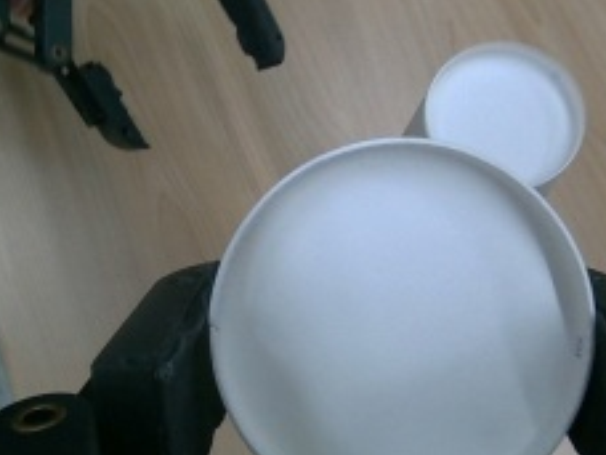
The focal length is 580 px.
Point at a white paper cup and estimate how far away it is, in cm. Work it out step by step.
Location: (503, 105)
Edges: (437, 77), (579, 138)
Apparent size = √((579 − 437)² + (138 − 77)²) = 155 px
Real size ≈ 5.6 cm
Depth = focal length × real size ÷ apparent size = 580 × 5.6 ÷ 155 = 21.0 cm
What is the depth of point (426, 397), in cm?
8.7
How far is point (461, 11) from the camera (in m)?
0.40
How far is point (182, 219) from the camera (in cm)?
36.9
